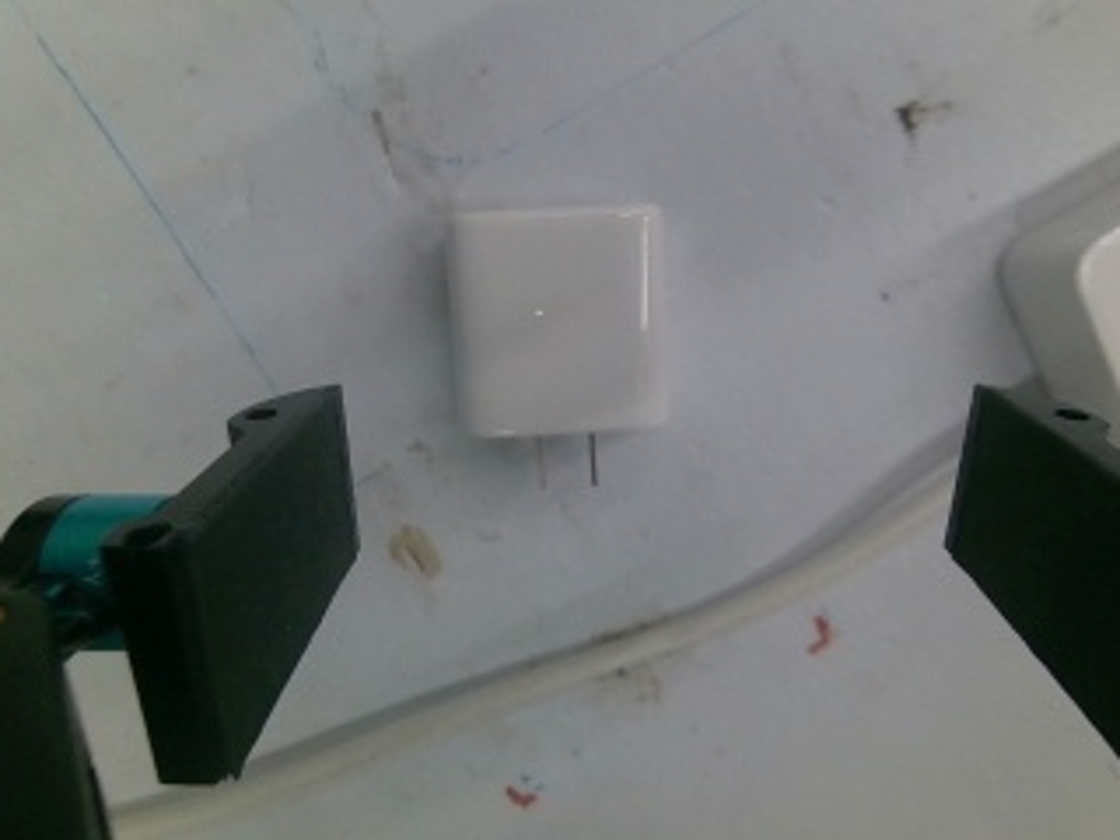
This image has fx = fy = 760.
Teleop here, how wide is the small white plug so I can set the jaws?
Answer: From the image, the width of the small white plug is estimated at 4.8 centimetres.
